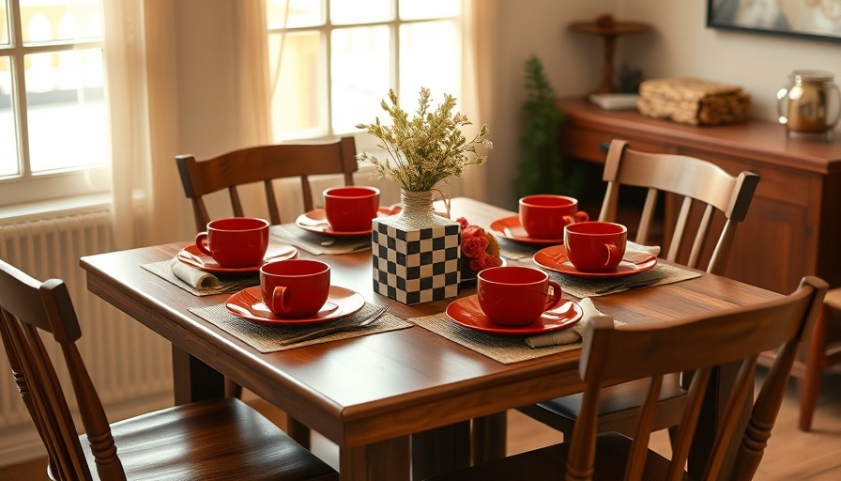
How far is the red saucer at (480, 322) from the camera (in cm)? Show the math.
Edge pixels: (444, 311), (582, 316)
True span ≈ 23.2 cm
Apparent span = √((582 - 444)² + (316 - 311)²) = 138 px
Focal length ≈ 1070 px
Distance = focal length · true span / apparent span = 1070 · 23.2 / 138 = 179.9 cm
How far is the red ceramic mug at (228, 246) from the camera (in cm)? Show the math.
Edge pixels: (195, 242), (268, 242)
True span ≈ 14.3 cm
Apparent span = 268 - 195 = 73 px
Distance = focal length · true span / apparent span = 1070 · 14.3 / 73 = 209.6 cm
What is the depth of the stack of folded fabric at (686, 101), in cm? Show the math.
Edge pixels: (638, 93), (749, 110)
True span ≈ 39.2 cm
Apparent span = √((749 - 638)² + (110 - 93)²) = 112 px
Distance = focal length · true span / apparent span = 1070 · 39.2 / 112 = 374.5 cm
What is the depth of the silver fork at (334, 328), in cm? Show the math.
Edge pixels: (280, 345), (388, 308)
True span ≈ 19.0 cm
Apparent span = √((388 - 280)² + (345 - 308)²) = 114 px
Distance = focal length · true span / apparent span = 1070 · 19.0 / 114 = 178.3 cm
